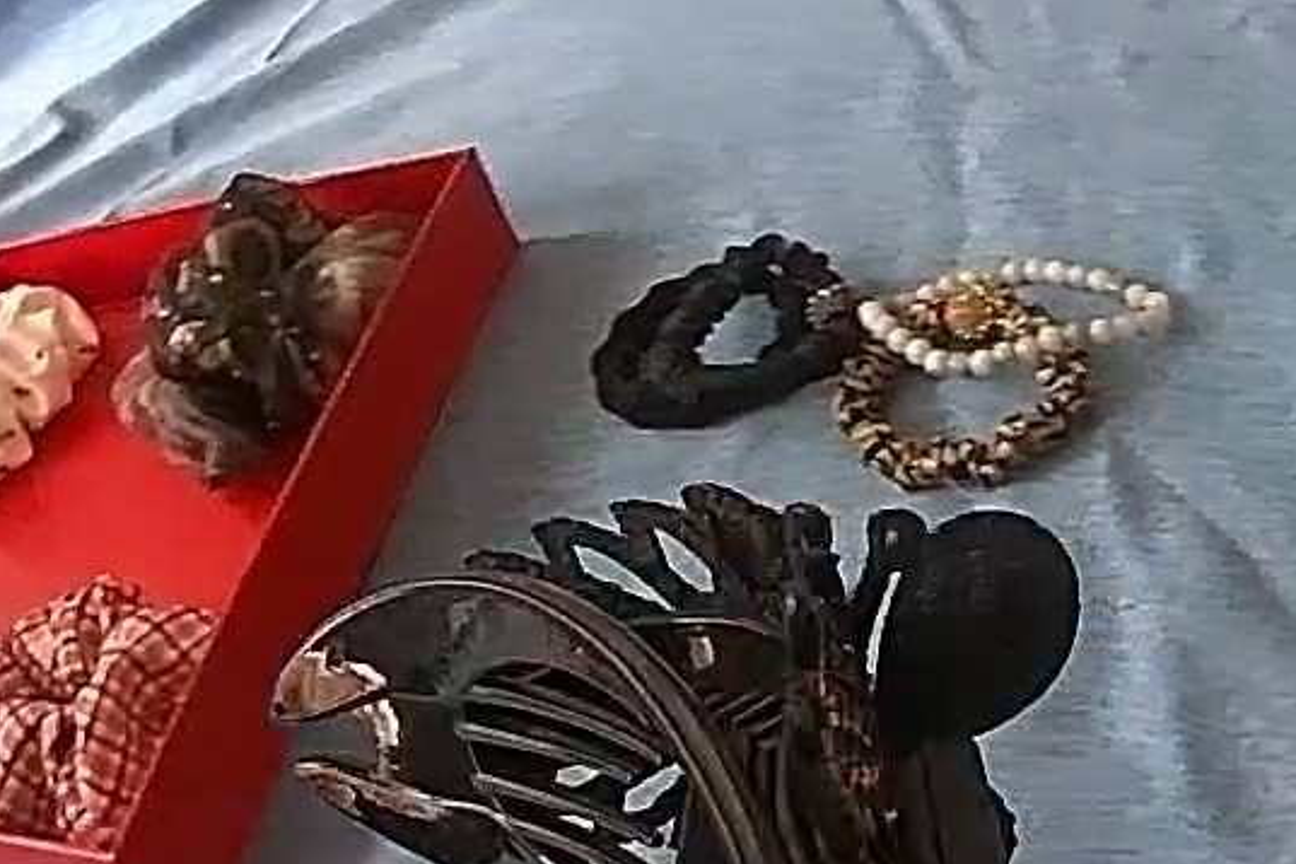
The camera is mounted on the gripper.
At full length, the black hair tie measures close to 6.8 cm.
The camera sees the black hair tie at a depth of 36.3 cm.
